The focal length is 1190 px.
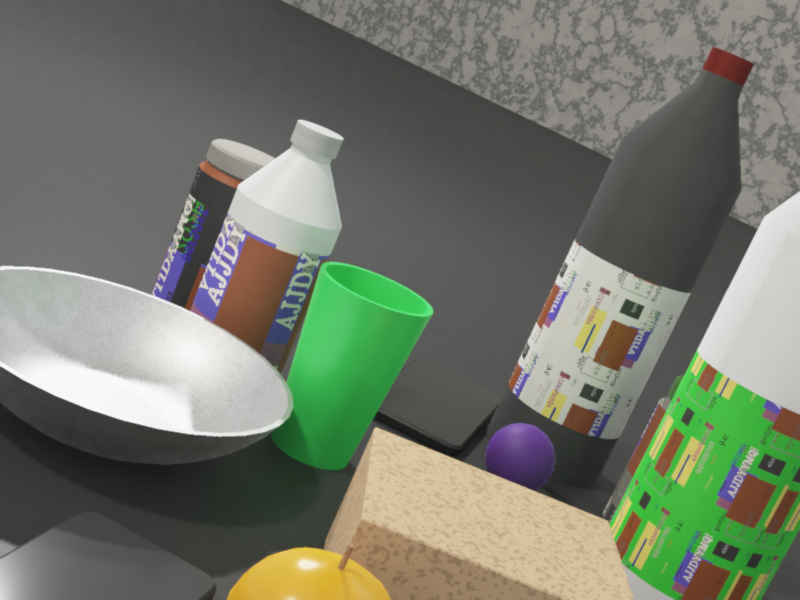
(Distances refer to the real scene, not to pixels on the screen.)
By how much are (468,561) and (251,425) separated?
0.627ft

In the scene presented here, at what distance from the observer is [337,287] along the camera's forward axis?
2.155ft

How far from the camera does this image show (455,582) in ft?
1.614

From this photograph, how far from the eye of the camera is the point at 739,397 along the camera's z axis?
59.1 centimetres

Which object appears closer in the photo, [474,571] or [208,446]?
[474,571]

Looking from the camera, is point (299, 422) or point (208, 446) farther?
point (299, 422)

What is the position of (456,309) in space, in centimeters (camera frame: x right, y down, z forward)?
(5.6, 0.9, 118.6)

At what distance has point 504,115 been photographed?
415.2 centimetres

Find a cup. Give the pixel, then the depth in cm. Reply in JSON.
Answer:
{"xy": [347, 361], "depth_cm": 66.3}

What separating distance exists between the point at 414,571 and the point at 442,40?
443.9 centimetres

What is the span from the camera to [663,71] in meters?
4.187

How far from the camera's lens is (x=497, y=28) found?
4.618m

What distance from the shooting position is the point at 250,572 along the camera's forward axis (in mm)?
447

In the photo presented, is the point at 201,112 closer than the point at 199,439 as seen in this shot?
No

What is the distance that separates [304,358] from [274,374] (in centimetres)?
1.9

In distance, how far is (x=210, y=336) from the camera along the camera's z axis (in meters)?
0.704

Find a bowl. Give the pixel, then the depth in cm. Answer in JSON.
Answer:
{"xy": [129, 372], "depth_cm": 68.6}

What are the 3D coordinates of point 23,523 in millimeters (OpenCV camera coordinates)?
(-161, 96, 508)

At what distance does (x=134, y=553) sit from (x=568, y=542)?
0.196 meters
